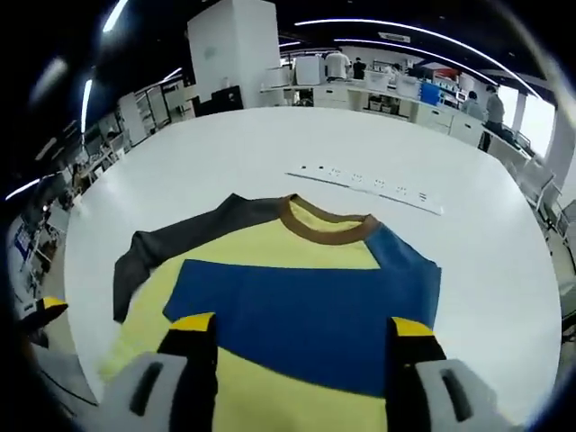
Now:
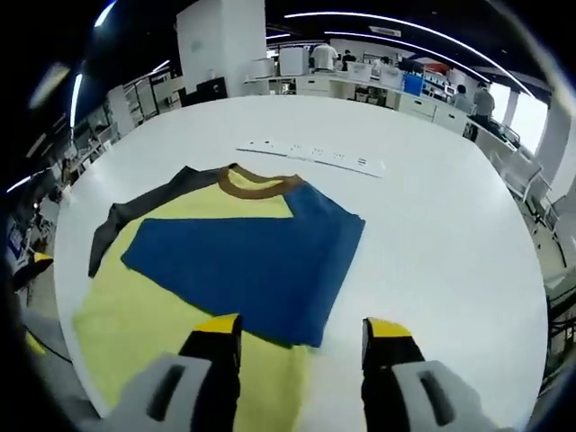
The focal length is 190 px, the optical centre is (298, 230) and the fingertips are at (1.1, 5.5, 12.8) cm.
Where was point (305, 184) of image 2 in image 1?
[382, 225]
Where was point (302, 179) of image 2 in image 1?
[377, 220]
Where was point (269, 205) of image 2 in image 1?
[350, 253]
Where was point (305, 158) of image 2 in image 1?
[368, 191]
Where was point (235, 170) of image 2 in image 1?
[298, 203]
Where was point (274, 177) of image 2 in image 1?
[348, 216]
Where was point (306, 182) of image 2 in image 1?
[381, 223]
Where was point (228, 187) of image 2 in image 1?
[294, 226]
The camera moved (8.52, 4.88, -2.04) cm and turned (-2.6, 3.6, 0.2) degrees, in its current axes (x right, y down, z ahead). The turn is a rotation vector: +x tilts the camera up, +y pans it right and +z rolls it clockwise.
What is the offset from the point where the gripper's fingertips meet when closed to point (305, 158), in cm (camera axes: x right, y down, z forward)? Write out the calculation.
Match in image 1: (368, 191)
Lens distortion: too large to triangulate
Estimated depth ≈ 32.2 cm
Right of the camera ≈ 1.2 cm
Down from the camera ≈ -12.9 cm
From the fingertips = (right, down, depth) - fingertips = (1.2, -12.9, 32.2) - (1.1, 5.5, 12.8) = (0.1, -18.4, 19.4) cm
Would the fingertips close on that exact spot? no
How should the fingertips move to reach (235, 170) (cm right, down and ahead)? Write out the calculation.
Match in image 1: (298, 203)
Lens distortion: too large to triangulate
Estimated depth ≈ 29.1 cm
Right of the camera ≈ -10.5 cm
Down from the camera ≈ -10.0 cm
From the fingertips = (right, down, depth) - fingertips = (-10.5, -10.0, 29.1) - (1.1, 5.5, 12.8) = (-11.6, -15.5, 16.3) cm
Would the fingertips close on that exact spot? no
